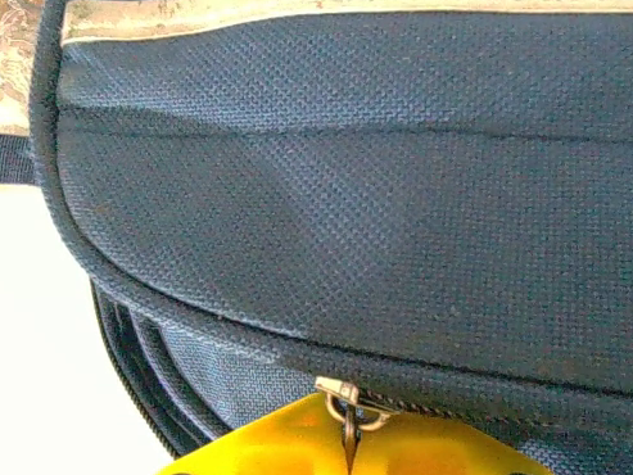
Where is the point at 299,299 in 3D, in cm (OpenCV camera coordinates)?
(-0.2, 0.9, 7.1)

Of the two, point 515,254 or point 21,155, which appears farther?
point 21,155

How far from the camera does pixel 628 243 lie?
0.066 meters

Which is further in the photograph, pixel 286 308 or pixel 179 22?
pixel 179 22

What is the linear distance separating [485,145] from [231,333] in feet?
0.154

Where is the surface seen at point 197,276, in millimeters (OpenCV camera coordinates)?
(-18, 6, 76)

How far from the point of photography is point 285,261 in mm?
74

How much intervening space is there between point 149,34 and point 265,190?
0.134 feet

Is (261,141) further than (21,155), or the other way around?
(21,155)

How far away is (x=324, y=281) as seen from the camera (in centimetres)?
7.1

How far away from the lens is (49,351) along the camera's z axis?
229 mm

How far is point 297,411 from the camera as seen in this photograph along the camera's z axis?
0.272 feet

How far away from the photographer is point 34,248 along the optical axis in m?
0.236

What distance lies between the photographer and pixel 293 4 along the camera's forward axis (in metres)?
0.084

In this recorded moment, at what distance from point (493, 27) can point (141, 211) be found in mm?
63

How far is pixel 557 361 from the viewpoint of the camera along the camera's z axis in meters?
0.062

